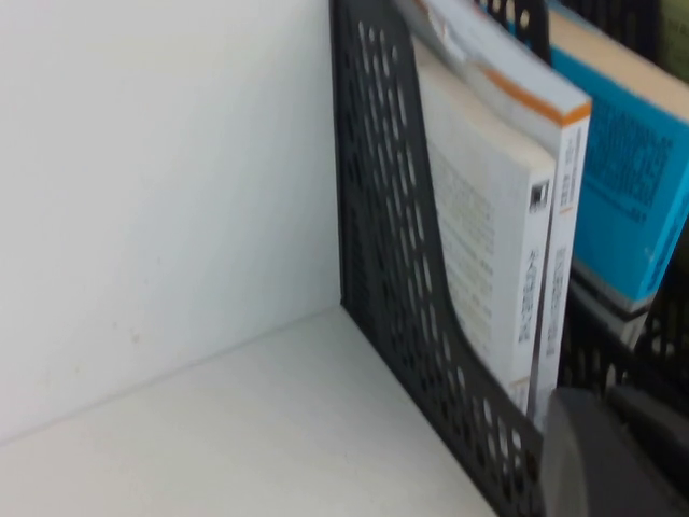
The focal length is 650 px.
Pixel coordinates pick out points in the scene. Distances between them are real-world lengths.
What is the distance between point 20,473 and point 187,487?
119mm

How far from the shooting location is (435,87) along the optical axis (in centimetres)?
29.8

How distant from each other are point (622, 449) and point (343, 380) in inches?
16.25

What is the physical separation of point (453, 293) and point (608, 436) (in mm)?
275

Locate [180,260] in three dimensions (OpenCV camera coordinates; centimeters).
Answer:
(-11.0, -0.5, 44.6)

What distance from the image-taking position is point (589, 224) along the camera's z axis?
1.236 ft

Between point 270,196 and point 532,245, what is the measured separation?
0.713ft

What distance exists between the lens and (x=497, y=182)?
277 millimetres

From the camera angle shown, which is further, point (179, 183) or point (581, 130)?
point (179, 183)

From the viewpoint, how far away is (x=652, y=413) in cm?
9.9

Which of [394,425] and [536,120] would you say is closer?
[536,120]

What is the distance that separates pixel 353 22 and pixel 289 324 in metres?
0.259

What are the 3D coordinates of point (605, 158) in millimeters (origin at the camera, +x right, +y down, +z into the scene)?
(140, -58, 347)

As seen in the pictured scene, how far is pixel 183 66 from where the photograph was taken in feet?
1.201

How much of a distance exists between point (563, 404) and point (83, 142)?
33.0 cm

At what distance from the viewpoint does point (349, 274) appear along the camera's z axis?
508 mm

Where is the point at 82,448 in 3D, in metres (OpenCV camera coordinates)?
(-0.184, 0.129, 0.467)

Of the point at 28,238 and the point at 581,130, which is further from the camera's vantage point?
the point at 28,238

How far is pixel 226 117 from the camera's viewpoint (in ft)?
1.302

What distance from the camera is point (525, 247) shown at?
0.278 meters

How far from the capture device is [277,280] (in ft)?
1.638
